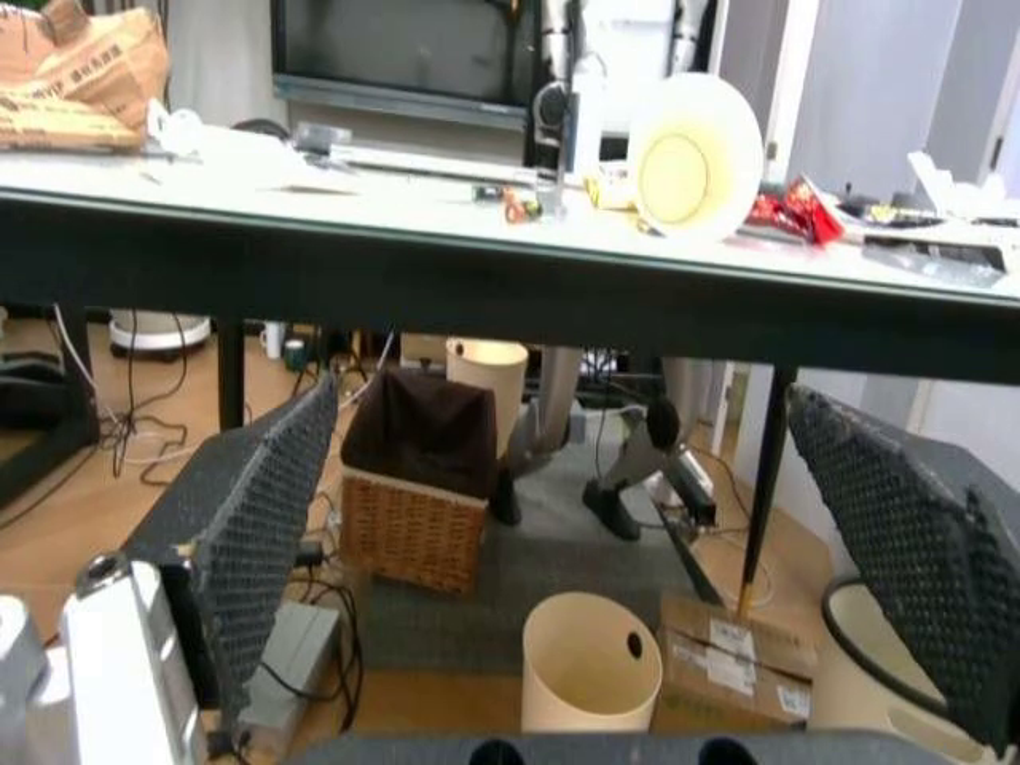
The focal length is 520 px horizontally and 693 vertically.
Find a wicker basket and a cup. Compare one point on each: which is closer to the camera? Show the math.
Wicker basket: pixel (408, 533), depth ~ 108.2 cm
Cup: pixel (266, 341), depth ~ 247.8 cm
Compare the depths: 108.2 < 247.8
Closer to the camera: wicker basket
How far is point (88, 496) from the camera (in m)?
1.451
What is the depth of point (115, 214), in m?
0.256
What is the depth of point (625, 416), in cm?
207.0
